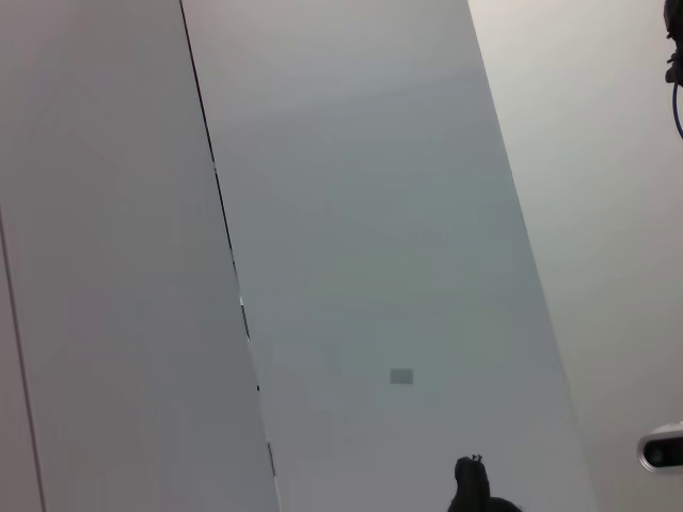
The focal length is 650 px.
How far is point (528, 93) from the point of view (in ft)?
4.437

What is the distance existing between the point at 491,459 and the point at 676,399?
1.995ft

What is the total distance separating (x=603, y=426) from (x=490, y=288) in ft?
1.914

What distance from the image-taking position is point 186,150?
0.906 meters

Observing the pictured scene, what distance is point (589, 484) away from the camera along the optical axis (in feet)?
2.662

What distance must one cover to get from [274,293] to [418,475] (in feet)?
1.021

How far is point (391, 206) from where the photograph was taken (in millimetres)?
900

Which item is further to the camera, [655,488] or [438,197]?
[655,488]

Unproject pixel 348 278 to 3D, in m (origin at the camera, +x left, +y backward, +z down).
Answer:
(-0.020, -0.901, 0.028)

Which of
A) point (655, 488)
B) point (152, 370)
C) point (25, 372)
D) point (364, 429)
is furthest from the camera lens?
point (655, 488)

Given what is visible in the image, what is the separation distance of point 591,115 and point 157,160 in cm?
90.3

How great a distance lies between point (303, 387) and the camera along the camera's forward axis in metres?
0.897

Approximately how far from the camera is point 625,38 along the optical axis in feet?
4.292

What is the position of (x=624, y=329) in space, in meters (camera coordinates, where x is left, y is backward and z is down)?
(-0.562, -1.270, 0.136)

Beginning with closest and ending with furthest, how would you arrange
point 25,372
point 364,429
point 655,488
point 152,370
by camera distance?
point 25,372, point 152,370, point 364,429, point 655,488

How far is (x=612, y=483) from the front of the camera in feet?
4.110

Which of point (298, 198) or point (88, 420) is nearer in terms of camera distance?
point (88, 420)

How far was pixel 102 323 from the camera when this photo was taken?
0.670 m

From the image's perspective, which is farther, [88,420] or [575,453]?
[575,453]

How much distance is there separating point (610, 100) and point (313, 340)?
0.831 meters

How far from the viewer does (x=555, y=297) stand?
128.8 centimetres

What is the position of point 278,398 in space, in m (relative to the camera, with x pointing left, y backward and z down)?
(0.078, -0.902, 0.194)

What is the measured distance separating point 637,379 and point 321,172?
2.533 ft
